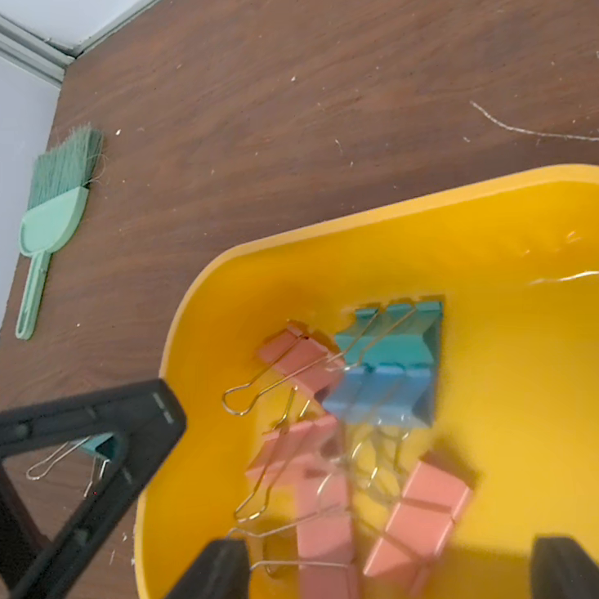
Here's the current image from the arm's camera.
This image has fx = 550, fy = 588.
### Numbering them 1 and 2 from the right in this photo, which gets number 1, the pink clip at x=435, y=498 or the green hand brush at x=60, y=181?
the pink clip

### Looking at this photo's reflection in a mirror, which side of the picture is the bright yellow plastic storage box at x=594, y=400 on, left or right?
left

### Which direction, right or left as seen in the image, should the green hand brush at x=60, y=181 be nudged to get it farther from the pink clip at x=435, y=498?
left

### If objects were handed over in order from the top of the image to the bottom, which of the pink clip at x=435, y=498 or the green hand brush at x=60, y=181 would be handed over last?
the pink clip

